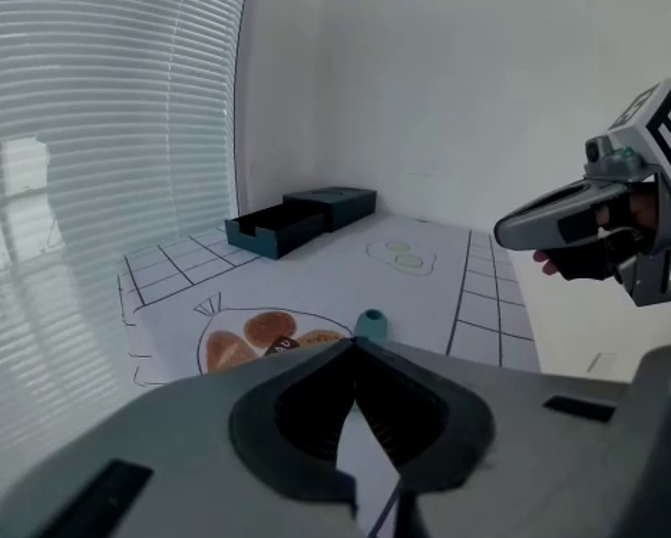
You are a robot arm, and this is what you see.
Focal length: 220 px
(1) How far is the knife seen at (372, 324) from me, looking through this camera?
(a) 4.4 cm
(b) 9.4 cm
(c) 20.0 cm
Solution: (c) 20.0 cm
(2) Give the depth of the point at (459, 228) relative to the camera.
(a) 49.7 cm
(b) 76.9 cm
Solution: (a) 49.7 cm
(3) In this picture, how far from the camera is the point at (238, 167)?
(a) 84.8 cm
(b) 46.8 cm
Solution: (b) 46.8 cm
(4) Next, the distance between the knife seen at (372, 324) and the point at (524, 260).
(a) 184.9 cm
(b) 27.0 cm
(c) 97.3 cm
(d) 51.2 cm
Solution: (d) 51.2 cm
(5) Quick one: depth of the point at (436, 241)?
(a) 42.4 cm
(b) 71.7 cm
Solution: (a) 42.4 cm
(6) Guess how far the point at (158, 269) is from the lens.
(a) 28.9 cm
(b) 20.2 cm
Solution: (a) 28.9 cm
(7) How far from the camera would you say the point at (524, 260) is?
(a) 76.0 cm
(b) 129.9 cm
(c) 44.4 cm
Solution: (c) 44.4 cm
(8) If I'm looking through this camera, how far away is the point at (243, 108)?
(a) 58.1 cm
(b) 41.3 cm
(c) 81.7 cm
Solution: (b) 41.3 cm
